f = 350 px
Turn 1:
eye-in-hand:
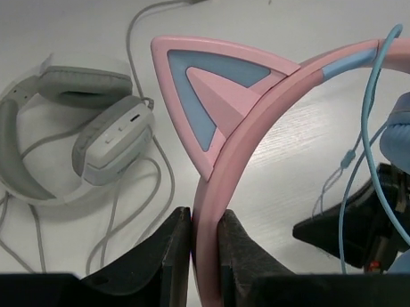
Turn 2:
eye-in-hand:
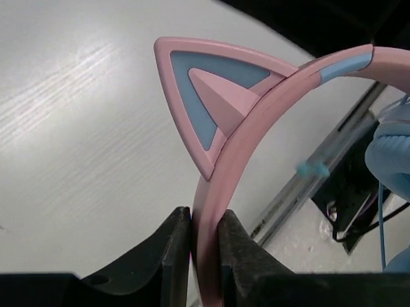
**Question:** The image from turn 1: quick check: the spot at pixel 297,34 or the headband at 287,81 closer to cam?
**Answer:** the headband at 287,81

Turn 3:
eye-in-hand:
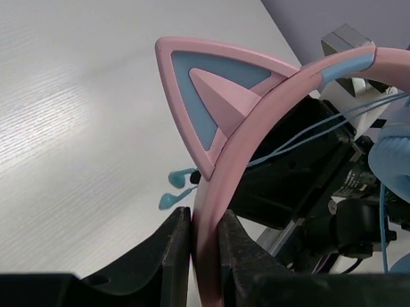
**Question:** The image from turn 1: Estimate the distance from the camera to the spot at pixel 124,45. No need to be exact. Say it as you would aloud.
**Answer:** fifty-three centimetres

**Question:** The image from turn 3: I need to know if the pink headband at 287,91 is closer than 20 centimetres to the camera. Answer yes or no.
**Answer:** yes

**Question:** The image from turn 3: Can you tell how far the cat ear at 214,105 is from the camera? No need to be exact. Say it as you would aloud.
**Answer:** thirteen centimetres

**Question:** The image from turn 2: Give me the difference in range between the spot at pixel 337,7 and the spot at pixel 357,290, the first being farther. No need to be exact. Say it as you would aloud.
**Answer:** thirteen centimetres

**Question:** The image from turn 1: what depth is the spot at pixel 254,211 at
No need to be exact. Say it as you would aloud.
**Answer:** forty-six centimetres

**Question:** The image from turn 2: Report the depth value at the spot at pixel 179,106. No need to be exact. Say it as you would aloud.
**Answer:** thirteen centimetres

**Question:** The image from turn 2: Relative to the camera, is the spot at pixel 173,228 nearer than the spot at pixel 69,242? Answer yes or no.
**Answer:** yes

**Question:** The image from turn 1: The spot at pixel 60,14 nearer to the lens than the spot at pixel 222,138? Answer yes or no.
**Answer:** no

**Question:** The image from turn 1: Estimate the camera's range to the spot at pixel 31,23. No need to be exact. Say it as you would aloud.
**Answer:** fifty-four centimetres

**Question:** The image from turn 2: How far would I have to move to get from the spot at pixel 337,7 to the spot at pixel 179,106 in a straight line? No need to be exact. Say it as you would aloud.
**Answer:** nine centimetres

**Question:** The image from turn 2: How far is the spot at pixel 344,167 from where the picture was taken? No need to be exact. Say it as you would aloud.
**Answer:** fifty-two centimetres

